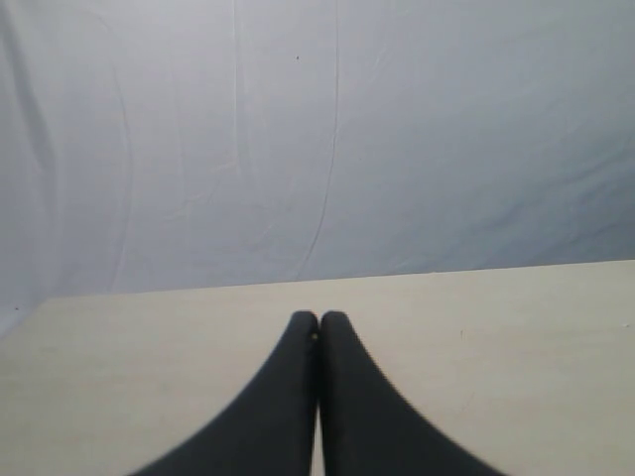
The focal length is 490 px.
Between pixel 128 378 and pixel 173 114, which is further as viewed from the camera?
pixel 173 114

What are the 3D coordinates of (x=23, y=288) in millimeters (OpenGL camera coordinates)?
(-503, -124, -849)

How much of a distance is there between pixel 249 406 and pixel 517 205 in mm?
866

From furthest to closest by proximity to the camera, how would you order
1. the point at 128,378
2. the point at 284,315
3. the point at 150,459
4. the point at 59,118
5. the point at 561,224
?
the point at 561,224
the point at 59,118
the point at 284,315
the point at 128,378
the point at 150,459

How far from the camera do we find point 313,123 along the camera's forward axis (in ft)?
2.644

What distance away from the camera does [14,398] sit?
0.517 m

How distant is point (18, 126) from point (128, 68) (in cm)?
19.7

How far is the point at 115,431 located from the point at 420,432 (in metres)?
0.464

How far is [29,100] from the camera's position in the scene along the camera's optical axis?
30.45 inches

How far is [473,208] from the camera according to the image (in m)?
0.859

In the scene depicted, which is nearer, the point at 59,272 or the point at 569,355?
the point at 569,355

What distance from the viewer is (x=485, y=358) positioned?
51.2 cm

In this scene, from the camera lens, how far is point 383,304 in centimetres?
64.2

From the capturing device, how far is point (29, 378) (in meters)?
0.552

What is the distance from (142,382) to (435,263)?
21.52 inches

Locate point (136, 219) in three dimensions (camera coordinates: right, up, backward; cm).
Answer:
(-30.3, -0.6, -82.9)

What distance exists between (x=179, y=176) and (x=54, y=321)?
28.5 centimetres

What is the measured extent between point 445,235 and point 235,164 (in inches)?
15.34

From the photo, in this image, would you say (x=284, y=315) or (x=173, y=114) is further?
(x=173, y=114)

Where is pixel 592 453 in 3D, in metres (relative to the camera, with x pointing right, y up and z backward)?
(0.214, -0.184, -0.381)

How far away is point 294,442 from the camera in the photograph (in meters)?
0.065

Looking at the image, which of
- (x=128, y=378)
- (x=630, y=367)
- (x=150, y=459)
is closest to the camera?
(x=150, y=459)

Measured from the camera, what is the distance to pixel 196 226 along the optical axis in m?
0.839
